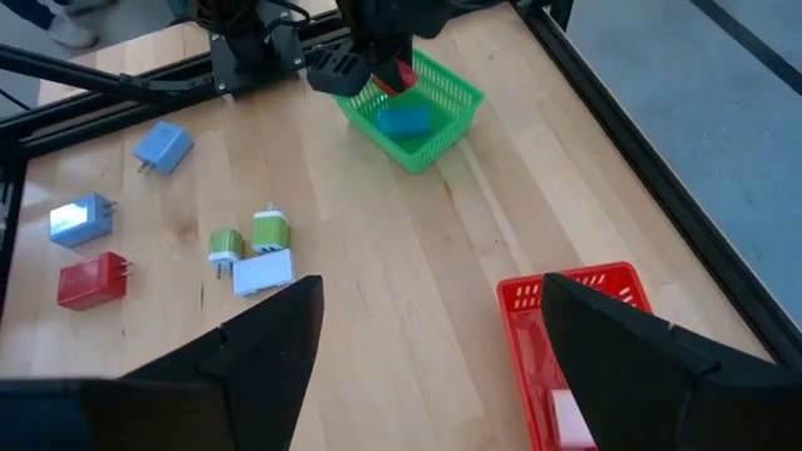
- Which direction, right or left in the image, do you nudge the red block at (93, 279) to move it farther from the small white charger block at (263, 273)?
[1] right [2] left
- 2
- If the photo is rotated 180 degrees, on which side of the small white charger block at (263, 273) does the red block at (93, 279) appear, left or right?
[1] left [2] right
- 2
